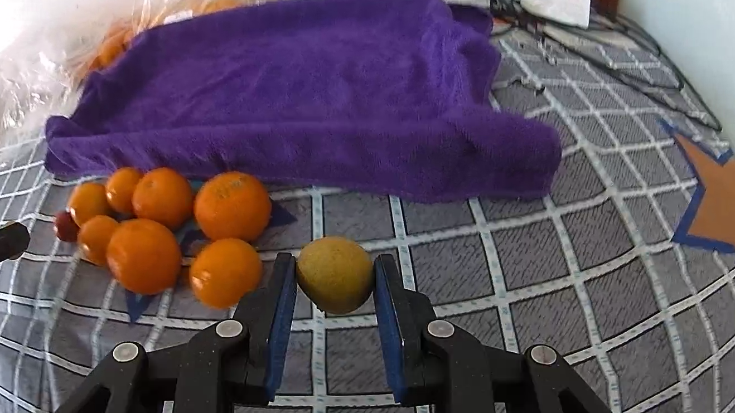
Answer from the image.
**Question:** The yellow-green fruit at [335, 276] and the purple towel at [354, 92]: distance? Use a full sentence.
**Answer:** The estimated distance from the purple towel at [354, 92] to the yellow-green fruit at [335, 276] is 169 millimetres.

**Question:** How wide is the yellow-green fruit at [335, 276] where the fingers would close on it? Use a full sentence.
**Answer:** A gripper closing on the yellow-green fruit at [335, 276] needs an opening of about 24 millimetres.

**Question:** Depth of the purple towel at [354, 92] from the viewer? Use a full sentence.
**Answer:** Measured from the camera, the purple towel at [354, 92] is 244 millimetres away.

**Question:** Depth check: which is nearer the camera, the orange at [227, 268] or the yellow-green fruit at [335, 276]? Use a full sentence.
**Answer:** The orange at [227, 268] and the yellow-green fruit at [335, 276] differ in depth, and the closer of them is the yellow-green fruit.

